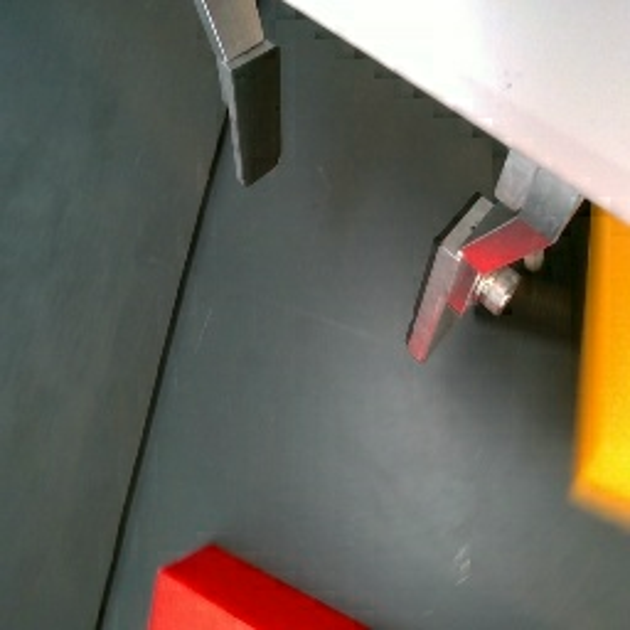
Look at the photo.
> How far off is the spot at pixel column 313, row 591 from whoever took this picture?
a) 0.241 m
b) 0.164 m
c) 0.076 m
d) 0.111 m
a
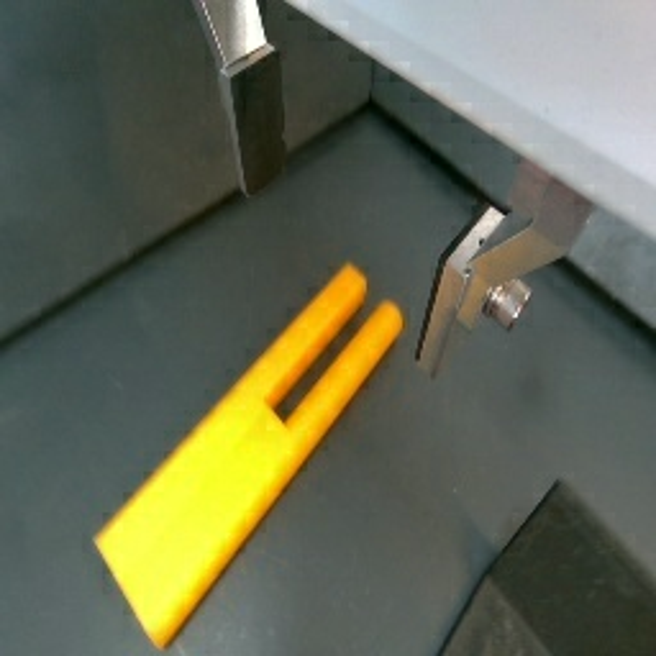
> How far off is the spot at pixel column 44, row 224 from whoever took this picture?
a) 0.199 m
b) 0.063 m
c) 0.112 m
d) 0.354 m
a
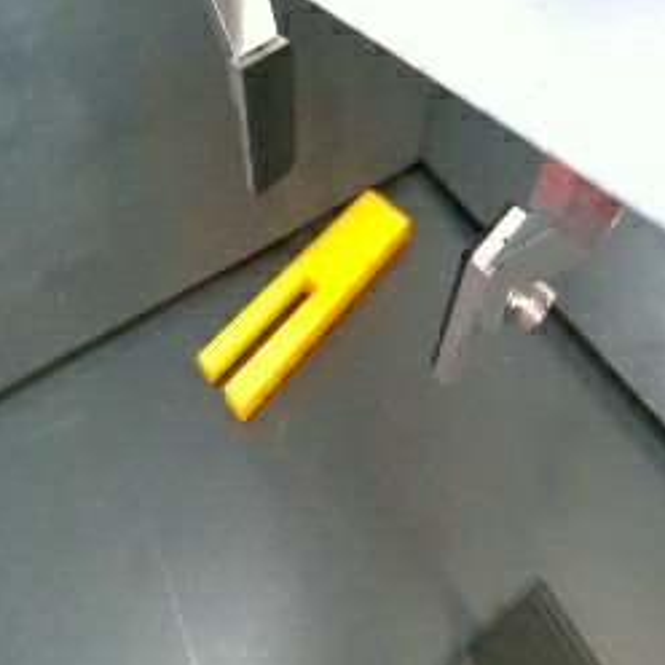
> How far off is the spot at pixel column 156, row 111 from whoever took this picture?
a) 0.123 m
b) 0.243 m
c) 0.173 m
b
